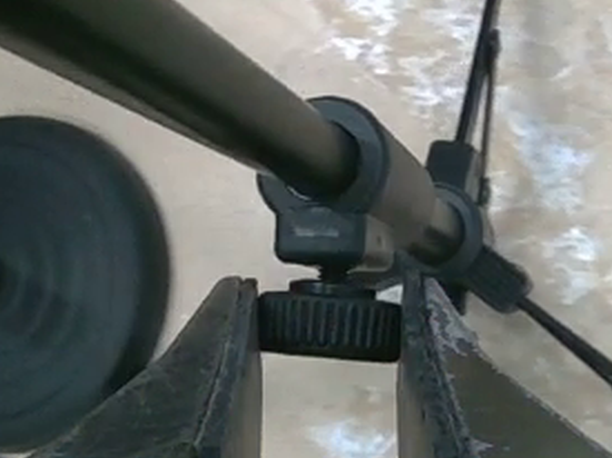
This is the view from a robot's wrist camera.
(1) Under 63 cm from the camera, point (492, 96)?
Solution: yes
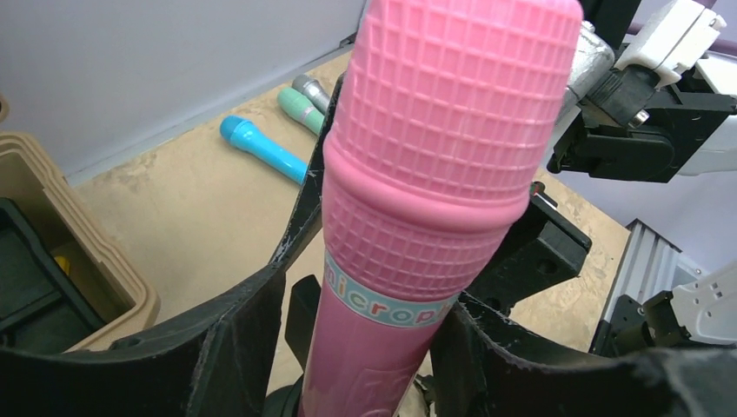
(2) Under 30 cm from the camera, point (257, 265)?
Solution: no
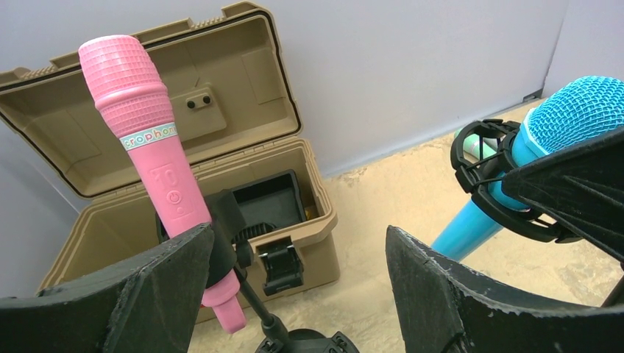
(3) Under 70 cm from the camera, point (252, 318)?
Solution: yes
